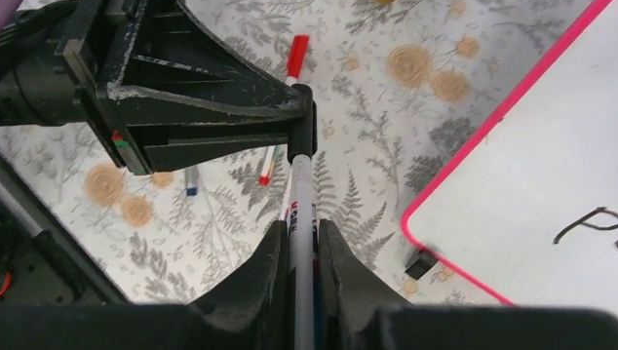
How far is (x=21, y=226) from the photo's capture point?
1.290 ft

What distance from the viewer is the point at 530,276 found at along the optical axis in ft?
1.049

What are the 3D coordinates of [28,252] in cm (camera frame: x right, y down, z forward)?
(-26.0, 7.2, 38.4)

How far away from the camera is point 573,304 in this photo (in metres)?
0.317

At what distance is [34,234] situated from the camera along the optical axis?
1.292 ft

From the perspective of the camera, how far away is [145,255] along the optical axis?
0.387 metres

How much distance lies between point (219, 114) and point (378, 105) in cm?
22.9

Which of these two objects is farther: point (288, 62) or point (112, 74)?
point (288, 62)

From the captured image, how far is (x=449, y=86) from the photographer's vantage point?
1.251ft

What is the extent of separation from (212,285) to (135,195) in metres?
0.110

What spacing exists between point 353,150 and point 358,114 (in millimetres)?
33

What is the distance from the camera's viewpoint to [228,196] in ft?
1.266

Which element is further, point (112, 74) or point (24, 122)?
point (24, 122)

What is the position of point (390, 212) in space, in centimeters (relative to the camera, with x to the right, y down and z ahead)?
(7.3, 3.3, 37.8)

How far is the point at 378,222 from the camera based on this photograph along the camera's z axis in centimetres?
37.8

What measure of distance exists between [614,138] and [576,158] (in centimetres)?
2.2

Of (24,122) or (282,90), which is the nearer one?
(282,90)
